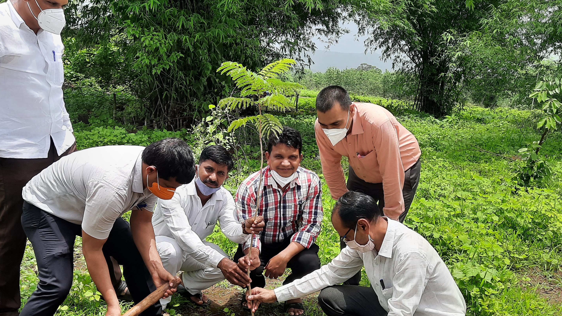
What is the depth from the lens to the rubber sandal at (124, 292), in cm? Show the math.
Edges: (121, 280), (130, 302)
Real size across the line of sight ≈ 13.3 cm
Size in pixels = √((130 - 121)² + (302 - 280)²) = 24 px
Focal length ≈ 570 px
Depth = focal length × real size / size in pixels = 570 × 13.3 / 24 = 315.9 cm
